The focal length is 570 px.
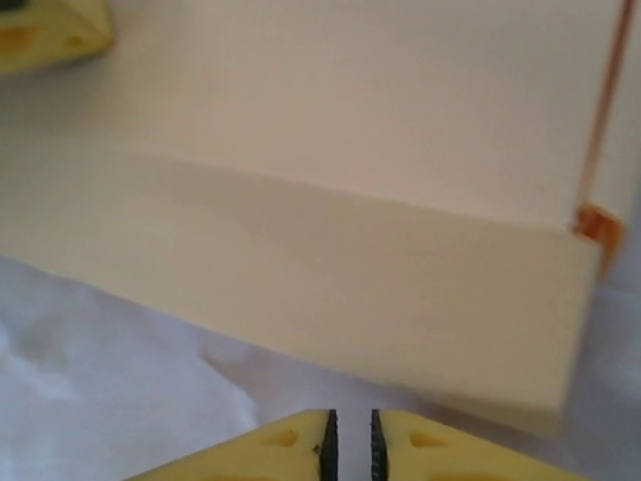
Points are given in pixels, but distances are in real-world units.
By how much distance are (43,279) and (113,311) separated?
0.085 feet

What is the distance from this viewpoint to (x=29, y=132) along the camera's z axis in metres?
0.112

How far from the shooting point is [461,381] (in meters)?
0.094

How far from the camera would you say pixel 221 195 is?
9.7 centimetres

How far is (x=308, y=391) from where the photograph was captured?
11.9 cm

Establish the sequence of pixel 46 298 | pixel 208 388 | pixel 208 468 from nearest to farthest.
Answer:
pixel 208 468
pixel 208 388
pixel 46 298

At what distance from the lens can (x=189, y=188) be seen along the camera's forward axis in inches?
3.90

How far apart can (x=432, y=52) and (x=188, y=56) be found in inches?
1.72

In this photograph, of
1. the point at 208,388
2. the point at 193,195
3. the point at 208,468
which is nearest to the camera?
the point at 208,468

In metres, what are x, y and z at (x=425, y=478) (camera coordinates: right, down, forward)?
(0.013, 0.029, 0.068)

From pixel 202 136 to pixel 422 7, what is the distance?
0.042 m

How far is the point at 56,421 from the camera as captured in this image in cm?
13.8

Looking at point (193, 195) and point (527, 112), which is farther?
point (193, 195)

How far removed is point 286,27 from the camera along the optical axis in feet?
0.309

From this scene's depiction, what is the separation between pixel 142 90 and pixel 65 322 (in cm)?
7.3

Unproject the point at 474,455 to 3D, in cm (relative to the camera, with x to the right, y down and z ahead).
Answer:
(2.0, 2.8, 7.2)

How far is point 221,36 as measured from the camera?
0.098m

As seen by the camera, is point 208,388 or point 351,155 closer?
point 351,155

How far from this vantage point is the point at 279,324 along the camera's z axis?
0.107 m

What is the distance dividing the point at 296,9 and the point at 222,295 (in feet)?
0.178

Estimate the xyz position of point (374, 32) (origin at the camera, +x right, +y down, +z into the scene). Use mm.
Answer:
(9, -33, 89)

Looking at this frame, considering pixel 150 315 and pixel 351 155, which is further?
pixel 150 315
